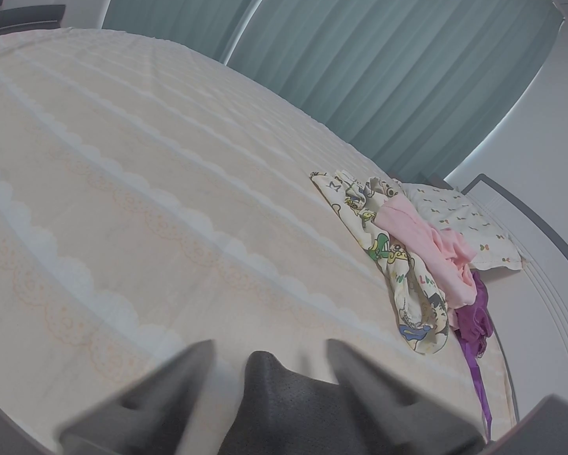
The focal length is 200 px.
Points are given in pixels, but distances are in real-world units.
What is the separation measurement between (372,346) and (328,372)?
0.060 meters

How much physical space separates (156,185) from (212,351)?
0.409 feet

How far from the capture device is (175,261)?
0.109m

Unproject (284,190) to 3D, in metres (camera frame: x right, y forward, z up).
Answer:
(0.001, 0.244, 0.044)

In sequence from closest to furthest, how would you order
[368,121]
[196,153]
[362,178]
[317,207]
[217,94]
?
[196,153] < [317,207] < [217,94] < [362,178] < [368,121]

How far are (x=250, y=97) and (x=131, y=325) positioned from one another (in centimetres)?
64.0

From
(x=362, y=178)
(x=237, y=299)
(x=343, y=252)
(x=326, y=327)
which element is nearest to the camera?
(x=237, y=299)

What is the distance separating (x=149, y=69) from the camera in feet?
1.027

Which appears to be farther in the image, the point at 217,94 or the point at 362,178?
the point at 362,178

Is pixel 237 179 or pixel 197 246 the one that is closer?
pixel 197 246

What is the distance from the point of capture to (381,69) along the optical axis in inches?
41.94

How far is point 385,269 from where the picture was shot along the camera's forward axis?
0.816ft

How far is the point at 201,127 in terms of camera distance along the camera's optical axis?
241mm

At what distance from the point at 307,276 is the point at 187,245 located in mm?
97

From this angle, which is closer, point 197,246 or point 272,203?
point 197,246

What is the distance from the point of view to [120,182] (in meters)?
0.120

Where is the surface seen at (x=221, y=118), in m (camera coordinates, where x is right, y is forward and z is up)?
(-0.099, 0.300, 0.177)

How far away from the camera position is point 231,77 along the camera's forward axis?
68.2 cm

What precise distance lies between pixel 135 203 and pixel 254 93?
0.715m

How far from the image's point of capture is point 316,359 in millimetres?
118

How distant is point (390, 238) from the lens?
0.261 meters

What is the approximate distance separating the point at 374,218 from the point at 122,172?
303 millimetres

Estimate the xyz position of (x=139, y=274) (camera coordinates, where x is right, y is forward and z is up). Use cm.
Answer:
(-7.7, 9.2, -2.4)
